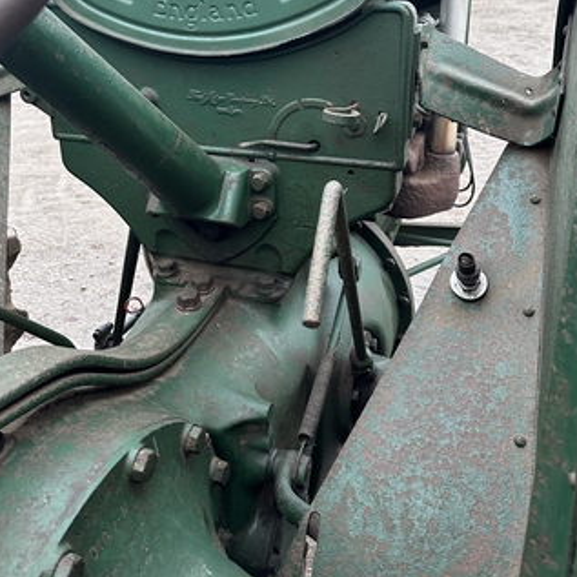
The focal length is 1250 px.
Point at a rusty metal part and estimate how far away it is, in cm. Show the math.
Location: (426, 181)
Endpoints: (415, 217), (435, 153)
Span in pixels = √((435 - 415)² + (217 - 153)²) = 67 px
Real span ≈ 12.0 cm
Depth = focal length · real span / span in pixels = 1250 · 12.0 / 67 = 223.9 cm
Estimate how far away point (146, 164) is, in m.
1.56
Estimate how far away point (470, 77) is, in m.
1.64
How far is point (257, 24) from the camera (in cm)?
176.1
